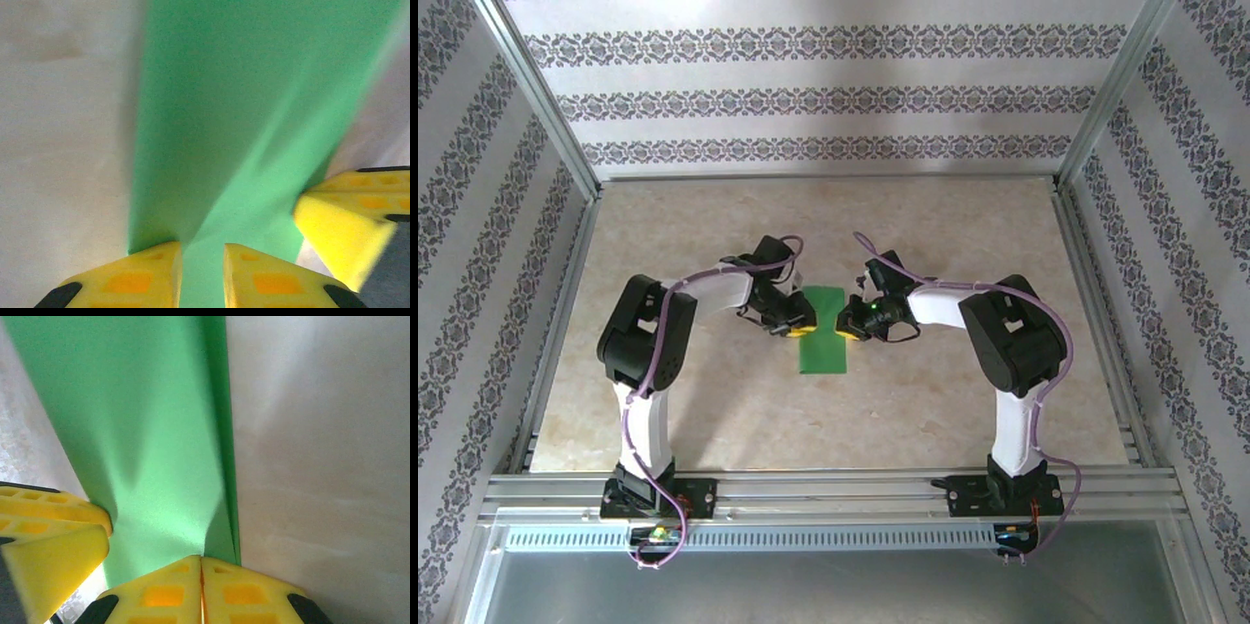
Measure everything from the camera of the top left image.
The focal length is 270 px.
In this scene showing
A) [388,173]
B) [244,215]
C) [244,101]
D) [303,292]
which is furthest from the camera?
[388,173]

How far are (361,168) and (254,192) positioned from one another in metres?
0.07

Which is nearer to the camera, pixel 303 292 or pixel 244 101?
pixel 303 292

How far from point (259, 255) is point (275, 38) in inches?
2.51

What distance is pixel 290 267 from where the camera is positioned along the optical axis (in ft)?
0.24

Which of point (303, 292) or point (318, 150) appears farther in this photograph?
point (318, 150)

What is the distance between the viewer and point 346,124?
0.404 ft

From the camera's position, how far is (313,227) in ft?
0.39

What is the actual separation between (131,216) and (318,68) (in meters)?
0.08

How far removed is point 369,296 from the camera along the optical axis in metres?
0.10

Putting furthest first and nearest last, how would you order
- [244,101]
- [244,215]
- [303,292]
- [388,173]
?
[388,173] > [244,215] > [244,101] > [303,292]

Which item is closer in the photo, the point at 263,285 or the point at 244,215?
the point at 263,285

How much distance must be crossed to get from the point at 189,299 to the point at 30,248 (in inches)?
2.80

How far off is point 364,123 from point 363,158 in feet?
0.08

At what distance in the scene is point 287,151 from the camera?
0.353ft

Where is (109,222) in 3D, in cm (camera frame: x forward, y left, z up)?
(7.6, 2.7, -1.9)

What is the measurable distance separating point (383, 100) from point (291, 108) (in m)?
0.07

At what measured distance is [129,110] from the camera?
0.07m

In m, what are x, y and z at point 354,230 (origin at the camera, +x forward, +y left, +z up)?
(0.101, -0.056, -0.028)

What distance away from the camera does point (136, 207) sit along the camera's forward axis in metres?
0.08

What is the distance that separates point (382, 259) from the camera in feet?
0.32

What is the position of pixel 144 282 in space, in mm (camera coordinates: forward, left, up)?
(68, 15, -33)

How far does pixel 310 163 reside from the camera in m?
0.12
